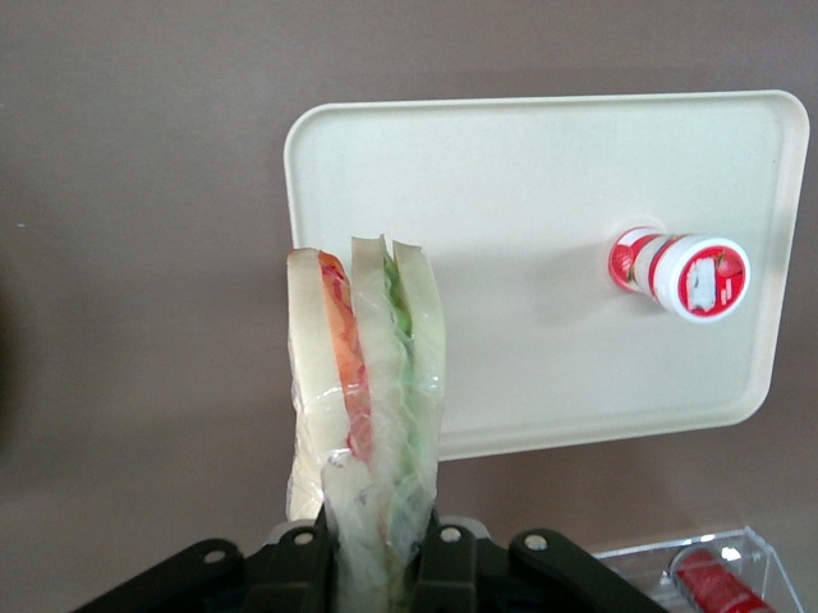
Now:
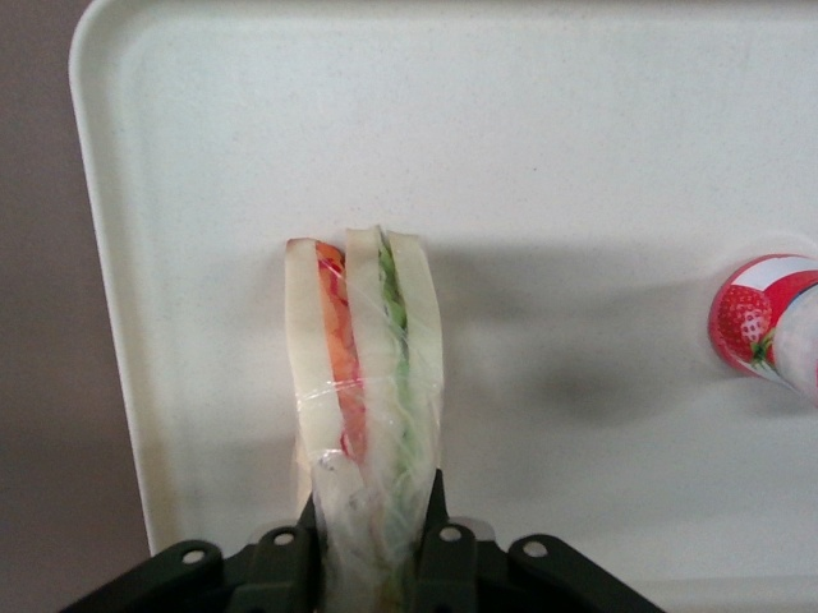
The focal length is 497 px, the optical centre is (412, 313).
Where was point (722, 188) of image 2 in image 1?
[609, 194]
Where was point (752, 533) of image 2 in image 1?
[639, 384]
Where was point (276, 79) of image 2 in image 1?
[381, 147]
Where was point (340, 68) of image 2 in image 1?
[414, 141]
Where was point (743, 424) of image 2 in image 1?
[629, 321]
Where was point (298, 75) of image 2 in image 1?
[392, 145]
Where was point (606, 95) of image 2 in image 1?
[548, 149]
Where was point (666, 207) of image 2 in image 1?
[581, 205]
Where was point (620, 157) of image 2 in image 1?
[556, 180]
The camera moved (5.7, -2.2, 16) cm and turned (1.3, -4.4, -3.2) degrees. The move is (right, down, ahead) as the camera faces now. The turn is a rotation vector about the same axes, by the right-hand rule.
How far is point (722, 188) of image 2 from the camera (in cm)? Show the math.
Match in image 1: (609, 194)
Lens distortion: small
Without the rotation = (609, 194) rotated by (-1.3, 4.4, 3.2) degrees = (660, 215)
Disparity in x = 660 − 722 = -62 px
Pixels from centre = 660 − 412 = 248 px
Depth = (focal length × move right − pixels from centre × move ahead) / disparity = (497 × 5.7 − 248 × 16) / (-62) = (2832.9 − 3968) / (-62) = -1135.1 / (-62) = 18.3 cm
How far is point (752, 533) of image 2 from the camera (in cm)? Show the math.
Match in image 1: (639, 384)
Lens distortion: small
Without the rotation = (639, 384) rotated by (-1.3, 4.4, 3.2) degrees = (683, 413)
Disparity in y = 413 − 533 = -120 px
Pixels from centre = 413 − 313 = 100 px
Depth = (focal length × move down − pixels from centre × move ahead) / disparity = (497 × (-2.2) − 100 × 16) / (-120) = (-1093.4 − 1600) / (-120) = -2693.4 / (-120) = 22.4 cm
